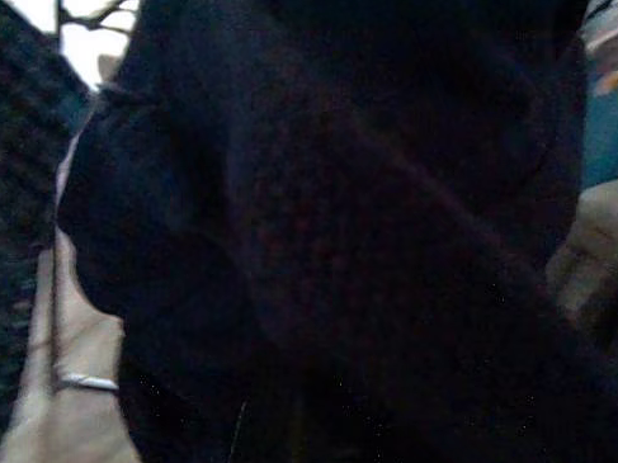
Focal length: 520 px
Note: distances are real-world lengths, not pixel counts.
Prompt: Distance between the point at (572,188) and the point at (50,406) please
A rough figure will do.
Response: Roughly 80 cm.

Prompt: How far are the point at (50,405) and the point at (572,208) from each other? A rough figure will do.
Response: Roughly 80 cm.

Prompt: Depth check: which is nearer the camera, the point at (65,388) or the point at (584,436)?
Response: The point at (584,436).

